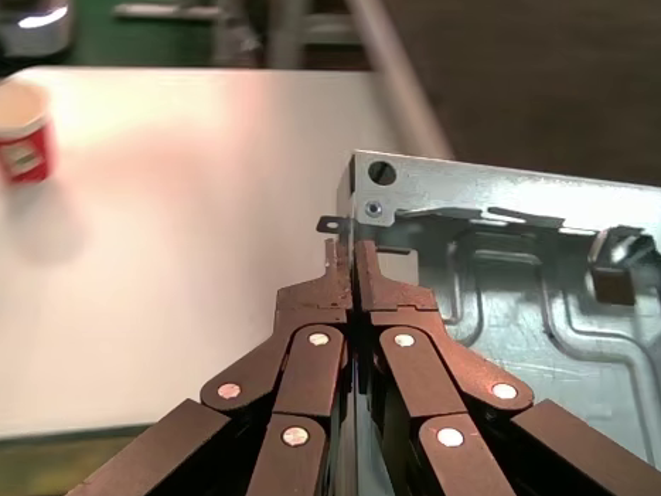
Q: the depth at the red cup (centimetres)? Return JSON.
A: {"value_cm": 65.0}
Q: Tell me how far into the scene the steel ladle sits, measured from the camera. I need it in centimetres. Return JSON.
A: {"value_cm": null}
